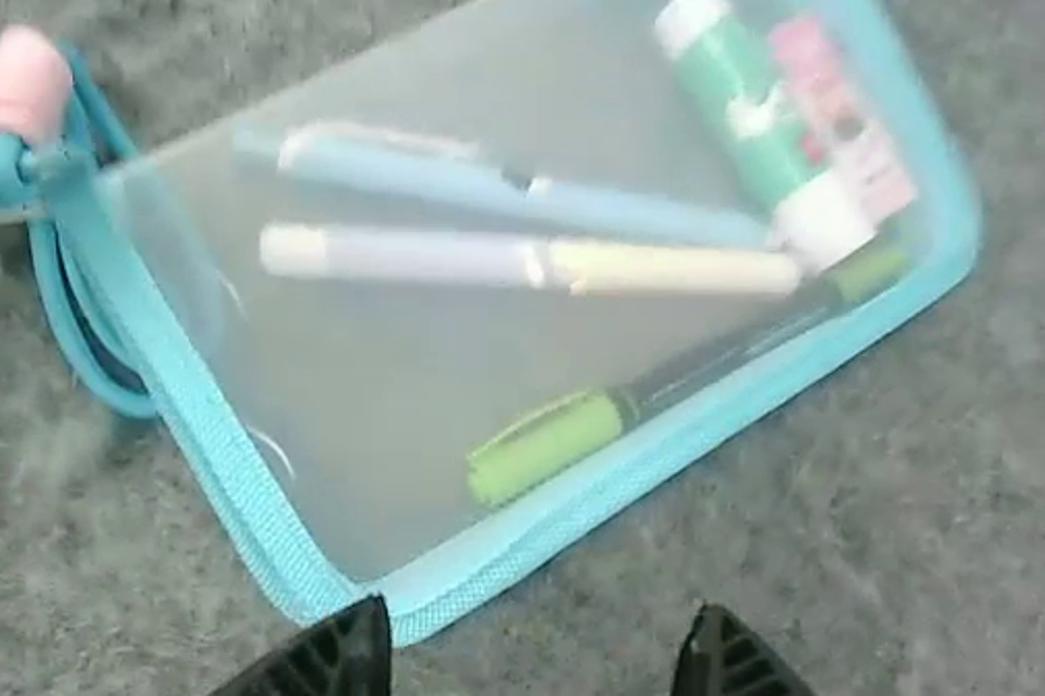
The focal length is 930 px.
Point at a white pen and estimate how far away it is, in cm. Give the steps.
Position in the image: (295, 249)
Edges: (259, 248), (804, 277)
Size in the image = √((804 - 259)² + (277 - 248)²) = 546 px
Real size ≈ 14.9 cm
Depth = focal length × real size / size in the image = 930 × 14.9 / 546 = 25.4 cm
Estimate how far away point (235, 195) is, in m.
0.24
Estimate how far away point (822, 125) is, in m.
0.27
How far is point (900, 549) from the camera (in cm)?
25.8
